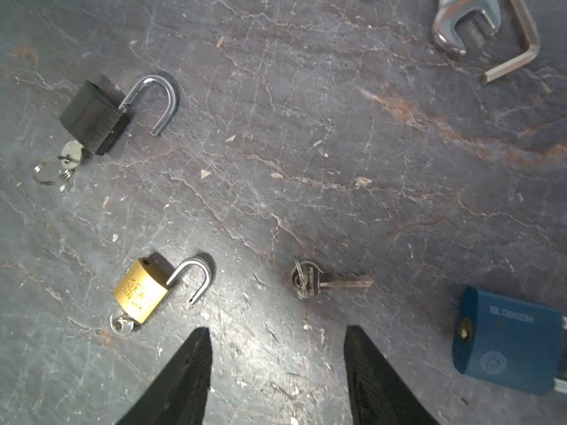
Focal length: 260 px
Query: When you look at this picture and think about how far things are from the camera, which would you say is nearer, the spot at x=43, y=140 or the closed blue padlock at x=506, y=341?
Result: closed blue padlock at x=506, y=341
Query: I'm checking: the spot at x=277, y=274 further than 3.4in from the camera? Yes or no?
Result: yes
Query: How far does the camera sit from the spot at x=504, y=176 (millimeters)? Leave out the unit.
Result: 129
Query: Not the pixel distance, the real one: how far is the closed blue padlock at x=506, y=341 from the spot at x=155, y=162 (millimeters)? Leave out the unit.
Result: 196
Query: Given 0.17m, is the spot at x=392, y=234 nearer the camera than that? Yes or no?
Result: yes
